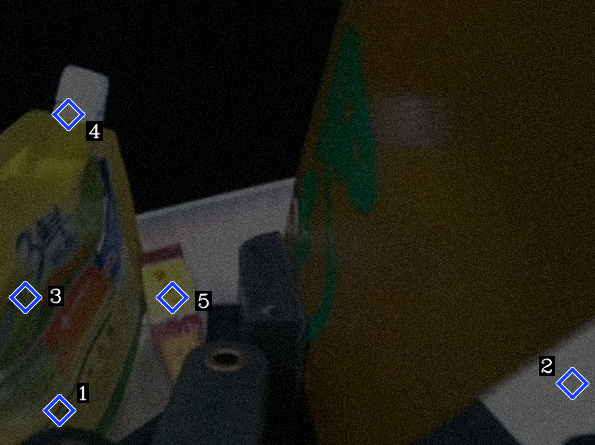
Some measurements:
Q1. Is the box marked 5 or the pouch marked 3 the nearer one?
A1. the pouch

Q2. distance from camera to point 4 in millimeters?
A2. 211 millimeters

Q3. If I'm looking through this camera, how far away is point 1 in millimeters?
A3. 233 millimeters

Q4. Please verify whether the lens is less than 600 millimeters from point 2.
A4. yes

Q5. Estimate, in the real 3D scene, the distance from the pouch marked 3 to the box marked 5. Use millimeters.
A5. 63 millimeters

